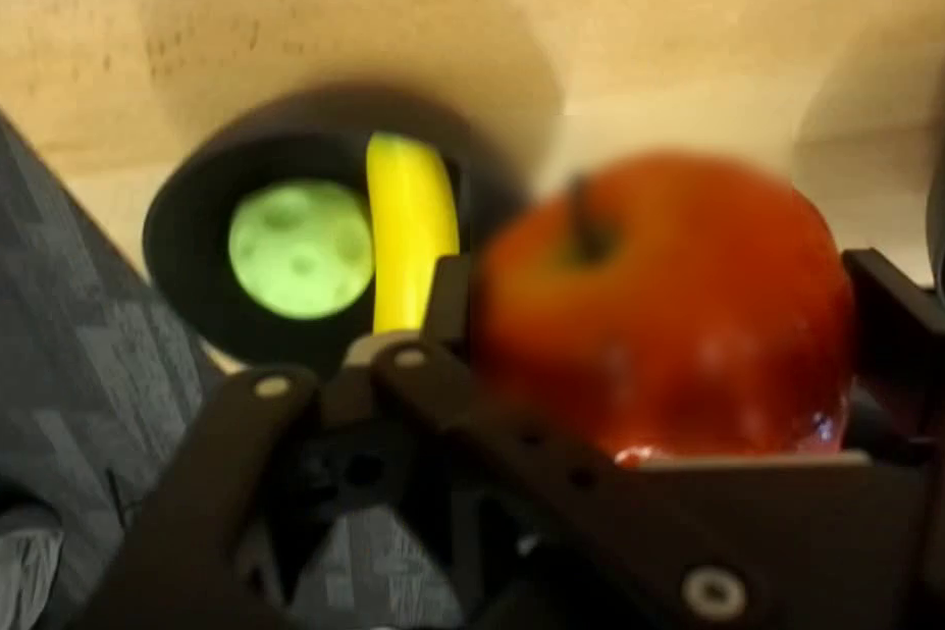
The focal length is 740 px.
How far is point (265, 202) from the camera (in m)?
0.327
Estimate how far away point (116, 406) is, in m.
1.980
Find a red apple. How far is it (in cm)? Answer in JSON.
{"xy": [669, 337], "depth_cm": 12.7}
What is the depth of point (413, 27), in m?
0.299
